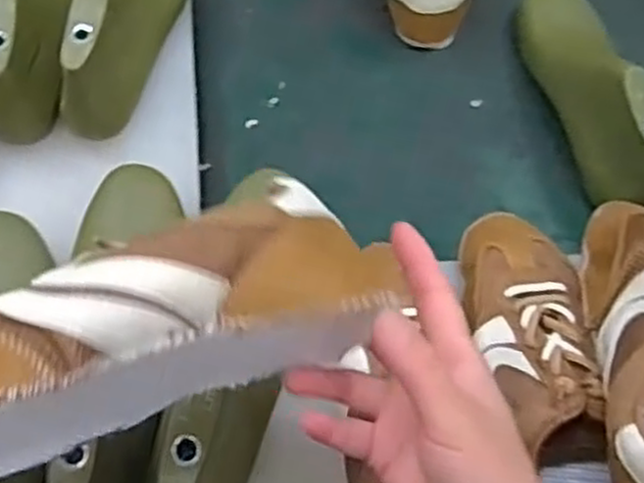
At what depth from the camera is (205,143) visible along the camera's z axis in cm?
64.2

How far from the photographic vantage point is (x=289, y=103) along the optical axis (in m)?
0.677

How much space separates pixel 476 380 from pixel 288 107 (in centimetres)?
39.8

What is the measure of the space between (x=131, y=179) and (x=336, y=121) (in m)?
0.210

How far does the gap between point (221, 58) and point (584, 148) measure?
1.049 ft

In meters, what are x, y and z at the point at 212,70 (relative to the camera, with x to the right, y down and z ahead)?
(-0.099, -0.155, 0.677)

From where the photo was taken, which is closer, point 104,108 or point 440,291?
point 440,291

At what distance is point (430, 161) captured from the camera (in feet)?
2.157

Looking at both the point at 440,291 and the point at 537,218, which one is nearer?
the point at 440,291

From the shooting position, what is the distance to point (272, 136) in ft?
2.155

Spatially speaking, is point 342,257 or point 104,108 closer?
point 342,257

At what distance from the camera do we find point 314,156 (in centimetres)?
65.0

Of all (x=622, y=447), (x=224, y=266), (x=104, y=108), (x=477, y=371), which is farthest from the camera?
(x=104, y=108)

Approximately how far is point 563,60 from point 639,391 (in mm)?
333

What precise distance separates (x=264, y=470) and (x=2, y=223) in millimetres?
241

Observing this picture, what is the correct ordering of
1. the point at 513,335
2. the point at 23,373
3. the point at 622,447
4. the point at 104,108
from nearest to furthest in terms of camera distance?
the point at 23,373 < the point at 622,447 < the point at 513,335 < the point at 104,108

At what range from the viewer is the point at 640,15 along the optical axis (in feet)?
2.529

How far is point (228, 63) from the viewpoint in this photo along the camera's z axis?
0.685 m

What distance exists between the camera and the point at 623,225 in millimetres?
497

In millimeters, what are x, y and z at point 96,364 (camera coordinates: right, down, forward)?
(-81, 44, 272)

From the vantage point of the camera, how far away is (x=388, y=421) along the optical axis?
36.3cm

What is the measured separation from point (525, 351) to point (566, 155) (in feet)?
0.798

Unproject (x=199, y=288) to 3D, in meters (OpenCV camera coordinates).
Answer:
(-0.046, 0.018, 0.286)
